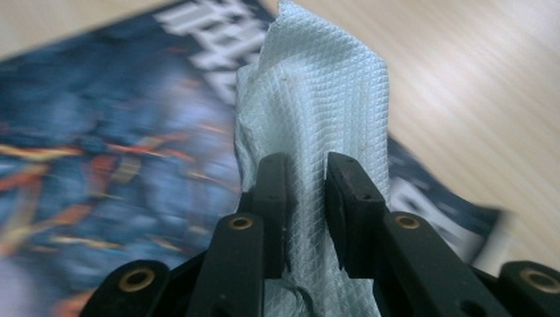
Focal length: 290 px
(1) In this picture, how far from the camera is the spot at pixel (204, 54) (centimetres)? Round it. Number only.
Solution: 13
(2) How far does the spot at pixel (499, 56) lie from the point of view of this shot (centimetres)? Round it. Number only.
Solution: 19
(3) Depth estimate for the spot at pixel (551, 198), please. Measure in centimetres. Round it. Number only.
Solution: 15
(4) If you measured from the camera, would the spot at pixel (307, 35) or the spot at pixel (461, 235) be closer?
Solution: spot at pixel (307, 35)
